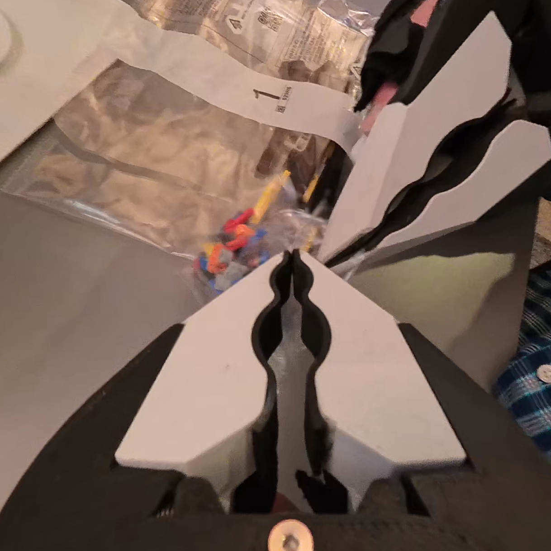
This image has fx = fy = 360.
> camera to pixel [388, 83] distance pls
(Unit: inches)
6.0 inches.
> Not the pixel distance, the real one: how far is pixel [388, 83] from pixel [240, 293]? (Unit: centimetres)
11.2 centimetres.
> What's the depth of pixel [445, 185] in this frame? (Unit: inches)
5.7 inches.
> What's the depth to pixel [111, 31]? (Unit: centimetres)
27.9 centimetres.
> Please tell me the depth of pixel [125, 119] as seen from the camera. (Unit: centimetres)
25.5 centimetres.
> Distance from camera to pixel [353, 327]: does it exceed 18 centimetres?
No.
